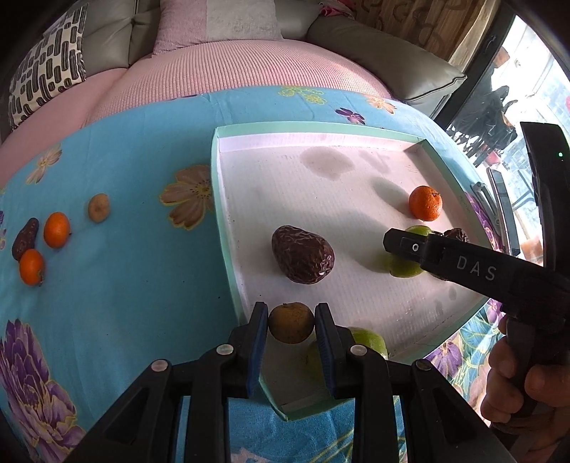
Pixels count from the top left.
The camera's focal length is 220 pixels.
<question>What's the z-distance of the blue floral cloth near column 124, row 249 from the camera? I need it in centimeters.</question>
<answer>Somewhere near 14.2 centimeters.</answer>
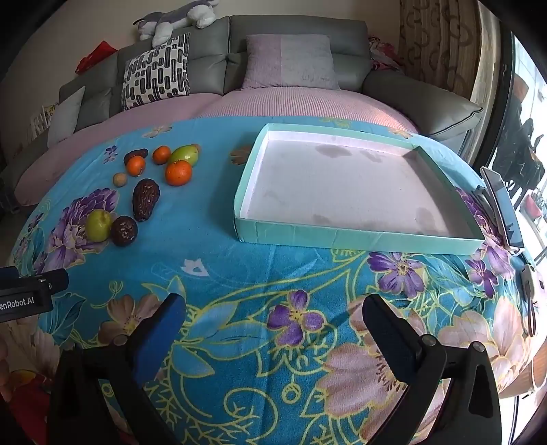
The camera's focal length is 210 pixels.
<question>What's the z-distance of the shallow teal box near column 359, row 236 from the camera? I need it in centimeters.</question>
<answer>Somewhere near 17.1 centimeters.</answer>
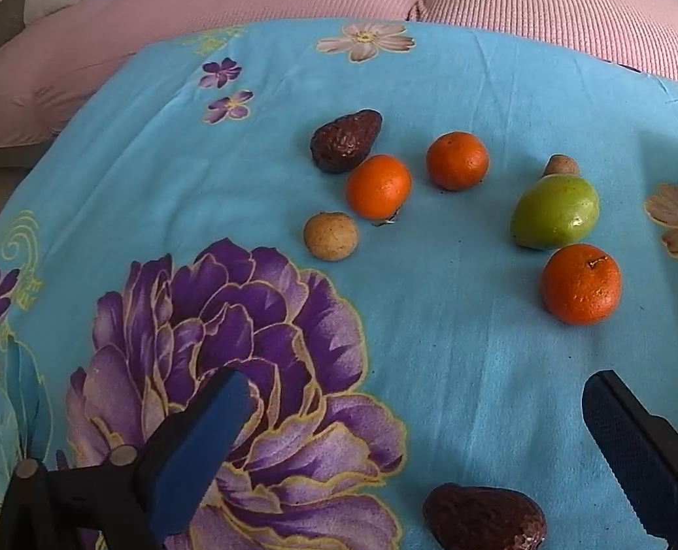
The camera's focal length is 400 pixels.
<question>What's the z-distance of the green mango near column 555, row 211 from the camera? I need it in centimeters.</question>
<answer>Somewhere near 17.4 centimeters.</answer>
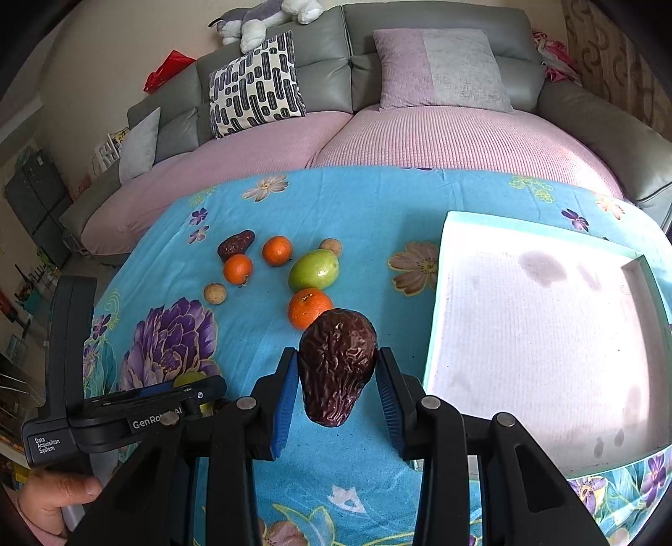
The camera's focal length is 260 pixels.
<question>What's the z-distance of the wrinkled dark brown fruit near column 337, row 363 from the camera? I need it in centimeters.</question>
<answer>Somewhere near 10.4 centimeters.</answer>
